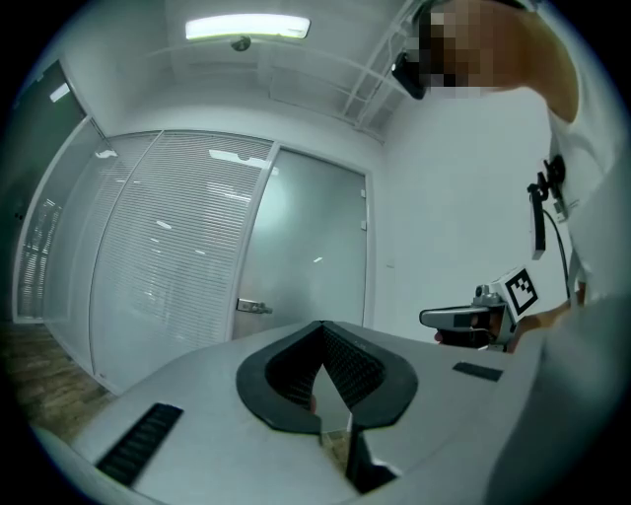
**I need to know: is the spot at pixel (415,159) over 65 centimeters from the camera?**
yes

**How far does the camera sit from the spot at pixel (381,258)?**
111.3 centimeters

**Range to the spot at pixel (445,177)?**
80.4 centimeters

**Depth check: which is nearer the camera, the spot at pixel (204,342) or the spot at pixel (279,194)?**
the spot at pixel (204,342)

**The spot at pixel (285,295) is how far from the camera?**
89.3 centimeters

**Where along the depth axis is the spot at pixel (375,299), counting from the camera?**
101.4 centimeters

